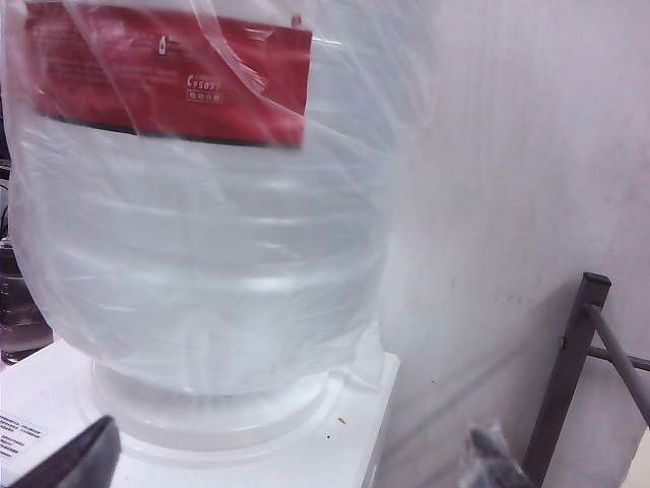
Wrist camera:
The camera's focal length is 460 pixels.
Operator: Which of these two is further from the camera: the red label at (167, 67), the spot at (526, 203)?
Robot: The spot at (526, 203) is more distant.
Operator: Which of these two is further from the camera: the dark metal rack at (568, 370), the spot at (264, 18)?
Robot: The dark metal rack at (568, 370) is more distant.
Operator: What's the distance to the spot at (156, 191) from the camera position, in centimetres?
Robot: I'd estimate 23.0 cm.
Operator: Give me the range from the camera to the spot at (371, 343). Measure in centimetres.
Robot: Estimated at 38.5 cm.
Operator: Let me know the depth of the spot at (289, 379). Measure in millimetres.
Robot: Somewhere near 309 mm.
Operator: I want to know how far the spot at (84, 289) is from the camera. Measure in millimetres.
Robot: I'd estimate 251 mm.
